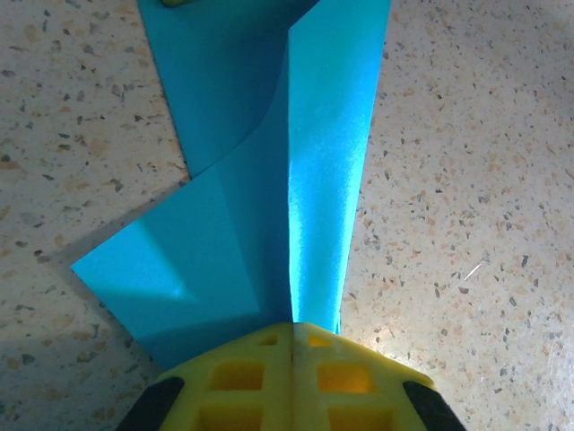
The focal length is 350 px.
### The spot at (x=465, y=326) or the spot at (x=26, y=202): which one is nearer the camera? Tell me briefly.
The spot at (x=26, y=202), by the look of it.

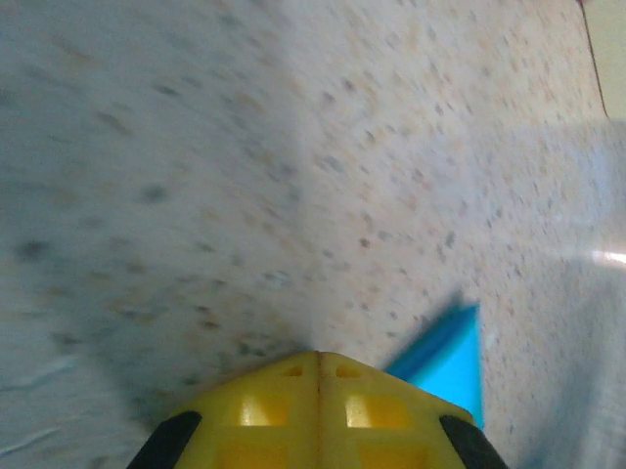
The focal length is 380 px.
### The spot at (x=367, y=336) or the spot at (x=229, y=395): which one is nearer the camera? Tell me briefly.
The spot at (x=229, y=395), by the look of it.

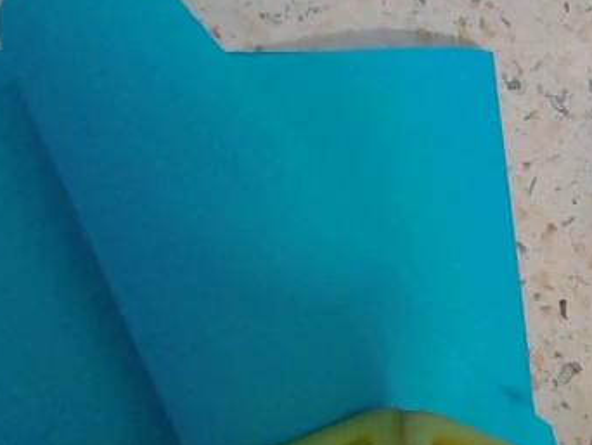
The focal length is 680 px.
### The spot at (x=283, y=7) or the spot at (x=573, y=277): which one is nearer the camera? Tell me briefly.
The spot at (x=283, y=7), by the look of it.

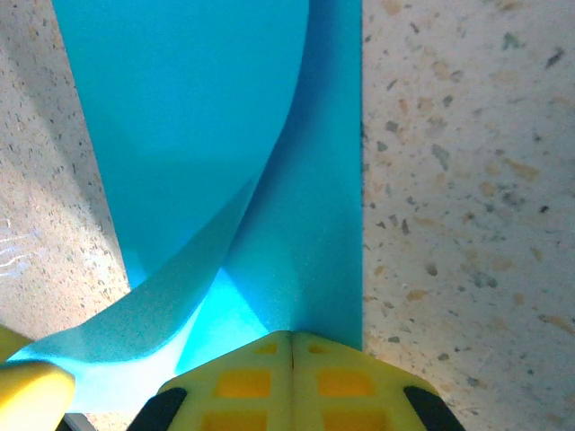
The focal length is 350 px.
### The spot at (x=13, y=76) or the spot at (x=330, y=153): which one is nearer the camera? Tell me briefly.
The spot at (x=330, y=153), by the look of it.

